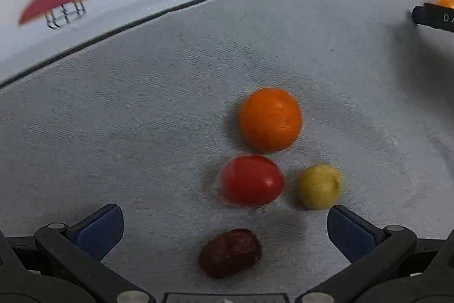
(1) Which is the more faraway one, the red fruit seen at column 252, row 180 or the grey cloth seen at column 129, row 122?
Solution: grey cloth
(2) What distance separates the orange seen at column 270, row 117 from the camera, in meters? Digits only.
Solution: 0.163
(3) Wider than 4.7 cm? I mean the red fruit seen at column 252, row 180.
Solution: No
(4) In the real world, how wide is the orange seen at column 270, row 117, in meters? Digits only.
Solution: 0.034
